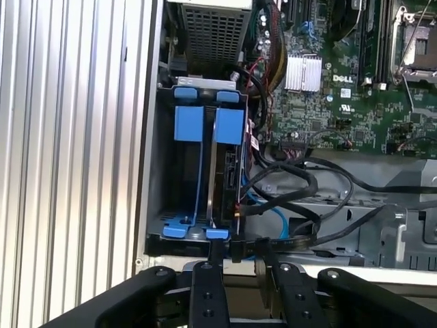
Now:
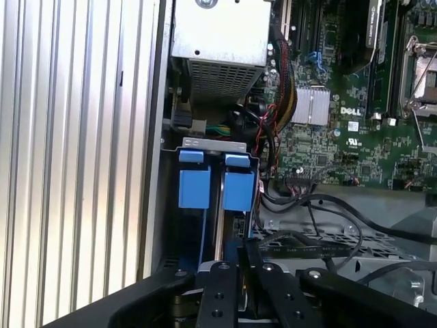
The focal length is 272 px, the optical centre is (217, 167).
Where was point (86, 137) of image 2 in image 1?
[93, 107]
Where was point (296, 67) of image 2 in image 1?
[289, 38]
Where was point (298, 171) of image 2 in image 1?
[292, 135]
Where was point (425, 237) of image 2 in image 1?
[414, 188]
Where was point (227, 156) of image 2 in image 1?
[218, 93]
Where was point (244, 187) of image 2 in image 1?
[234, 121]
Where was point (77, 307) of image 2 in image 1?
[84, 268]
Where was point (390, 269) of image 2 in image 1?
[377, 211]
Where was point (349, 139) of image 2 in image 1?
[342, 105]
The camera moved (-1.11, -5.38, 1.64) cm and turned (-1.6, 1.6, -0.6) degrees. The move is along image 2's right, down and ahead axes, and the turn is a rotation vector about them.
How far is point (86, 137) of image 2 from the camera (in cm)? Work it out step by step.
Same point in image 1: (93, 107)
Lens distortion: small
Corrected for the turn = (93, 107) rotated by (1.6, -1.6, 0.6) degrees = (84, 97)
Disparity in y = 97 − 137 = -40 px
Pixels from centre = 97 − 167 = -70 px
Depth = (focal length × move down − pixels from centre × move ahead) / disparity = (272 × (-5.38) − (-70) × 1.64) / (-40) = (-1463.36 − (-114.8)) / (-40) = -1348.56 / (-40) = 33.7 cm
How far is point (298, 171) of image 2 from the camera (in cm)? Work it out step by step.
Same point in image 1: (292, 135)
Lens distortion: small
Corrected for the turn = (292, 135) rotated by (1.6, -1.6, 0.6) degrees = (285, 128)
Disparity in y = 128 − 171 = -43 px
Pixels from centre = 128 − 167 = -39 px
Depth = (focal length × move down − pixels from centre × move ahead) / disparity = (272 × (-5.38) − (-39) × 1.64) / (-43) = (-1463.36 − (-63.96)) / (-43) = -1399.4 / (-43) = 32.5 cm
